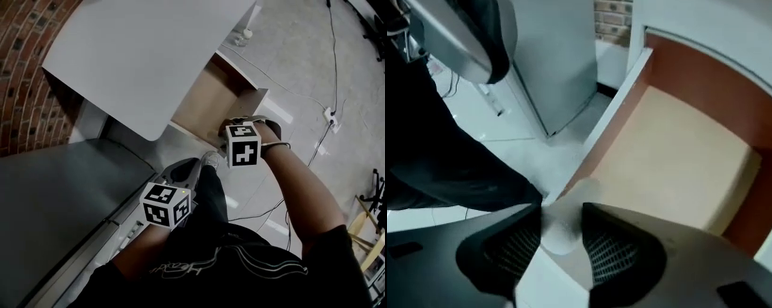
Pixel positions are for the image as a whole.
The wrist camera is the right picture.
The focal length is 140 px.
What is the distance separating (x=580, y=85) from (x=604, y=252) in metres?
0.760

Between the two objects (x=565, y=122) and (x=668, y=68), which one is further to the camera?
(x=565, y=122)

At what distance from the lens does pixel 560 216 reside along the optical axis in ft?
0.354

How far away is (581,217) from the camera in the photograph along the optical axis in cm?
11.7

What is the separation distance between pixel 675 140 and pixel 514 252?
0.295 metres

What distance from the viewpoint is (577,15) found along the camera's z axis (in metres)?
0.415

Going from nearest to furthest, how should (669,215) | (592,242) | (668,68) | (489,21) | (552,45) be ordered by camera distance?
1. (489,21)
2. (592,242)
3. (668,68)
4. (669,215)
5. (552,45)

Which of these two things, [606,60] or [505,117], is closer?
[606,60]

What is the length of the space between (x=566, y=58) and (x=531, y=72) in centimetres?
19.0

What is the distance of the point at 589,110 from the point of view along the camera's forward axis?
0.868 meters

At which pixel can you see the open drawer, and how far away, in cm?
[619,115], 20.9 cm

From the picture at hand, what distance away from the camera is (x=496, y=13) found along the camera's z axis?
0.182ft

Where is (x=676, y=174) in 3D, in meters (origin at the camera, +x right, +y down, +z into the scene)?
(0.182, 0.043, 0.249)

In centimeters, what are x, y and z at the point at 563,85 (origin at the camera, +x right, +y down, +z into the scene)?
(-7.1, -31.6, 61.1)

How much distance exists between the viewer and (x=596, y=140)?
0.191 m

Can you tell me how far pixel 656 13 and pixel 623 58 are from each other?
674mm

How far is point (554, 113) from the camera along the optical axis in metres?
0.680

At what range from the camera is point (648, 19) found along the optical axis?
122 mm
